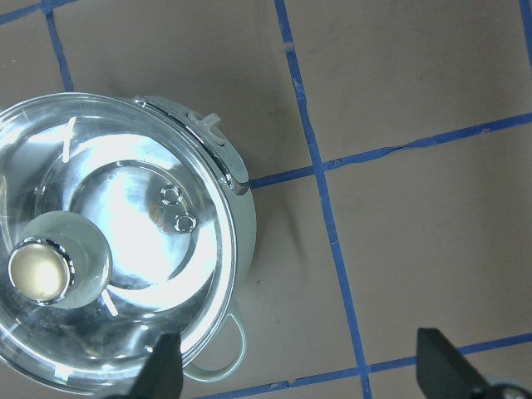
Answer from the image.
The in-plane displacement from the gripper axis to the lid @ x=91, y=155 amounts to 18 cm to the left and 8 cm up.
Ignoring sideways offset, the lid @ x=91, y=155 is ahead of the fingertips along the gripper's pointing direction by 22 cm.
